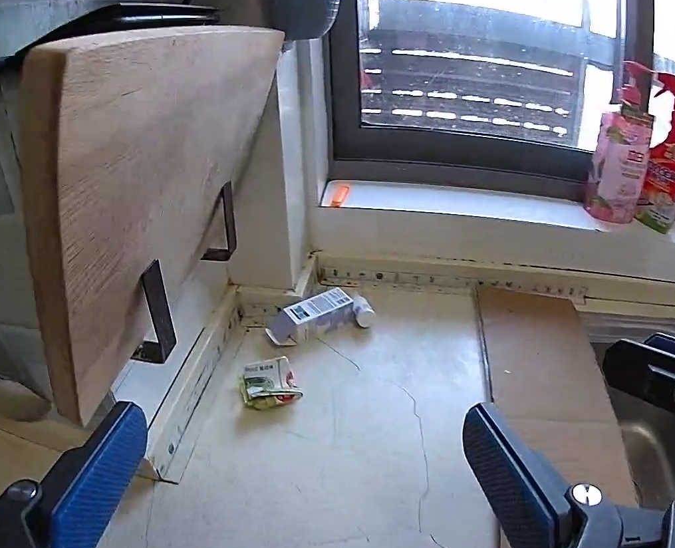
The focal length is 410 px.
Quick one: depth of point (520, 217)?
22.3 in
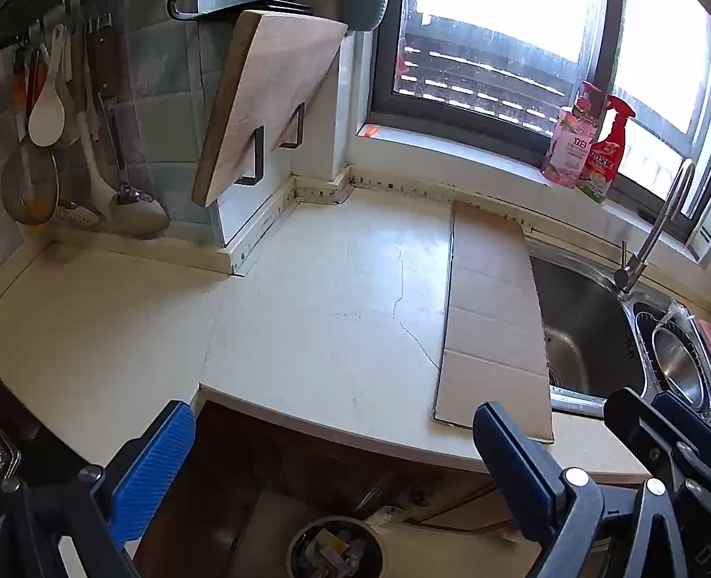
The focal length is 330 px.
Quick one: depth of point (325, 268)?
20.2 in
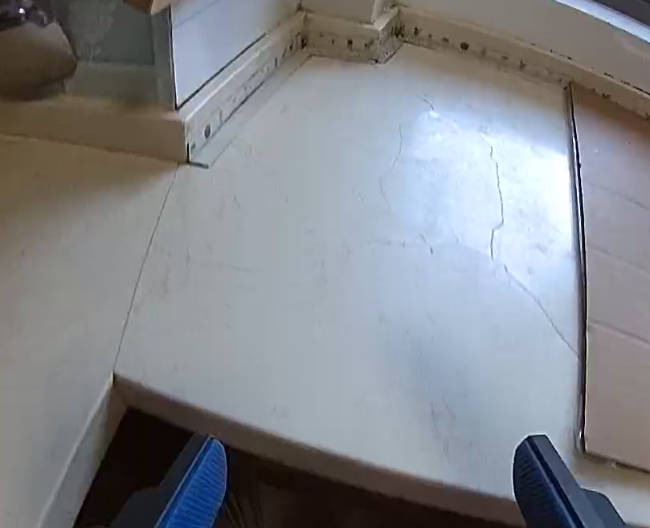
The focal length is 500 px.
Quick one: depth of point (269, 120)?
17.2 in
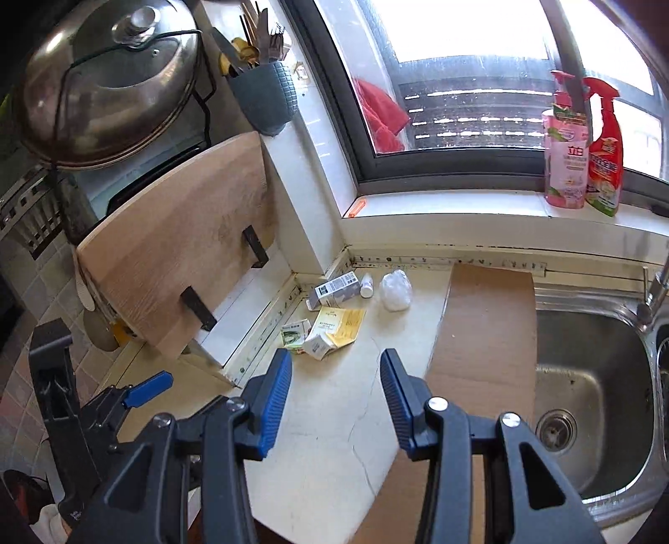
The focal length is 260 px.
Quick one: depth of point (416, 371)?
13.8 in
